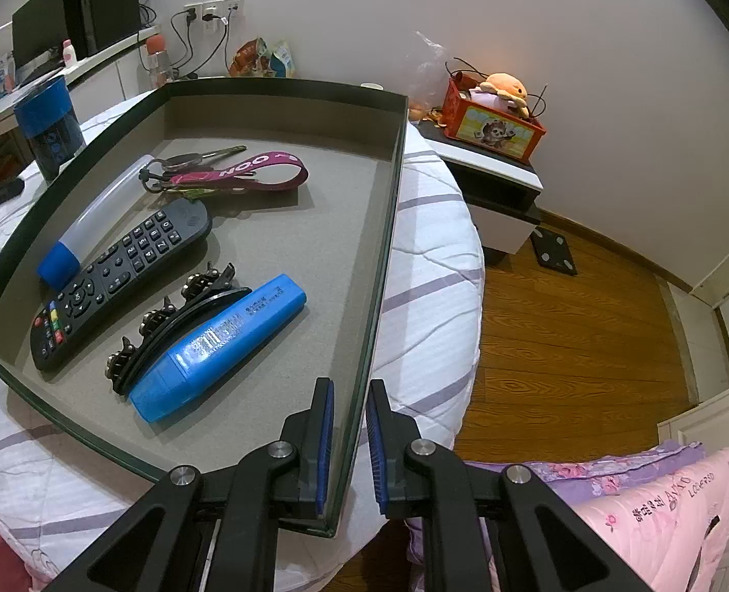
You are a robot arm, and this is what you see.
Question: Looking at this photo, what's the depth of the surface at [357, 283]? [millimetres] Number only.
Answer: 184

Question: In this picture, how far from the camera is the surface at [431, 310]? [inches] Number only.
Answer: 7.3

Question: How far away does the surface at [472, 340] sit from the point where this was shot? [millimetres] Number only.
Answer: 186

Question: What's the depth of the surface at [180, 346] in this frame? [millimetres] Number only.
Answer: 130

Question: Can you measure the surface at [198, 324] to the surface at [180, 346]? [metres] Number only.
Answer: 0.022

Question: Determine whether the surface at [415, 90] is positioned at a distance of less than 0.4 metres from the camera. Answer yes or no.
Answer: no

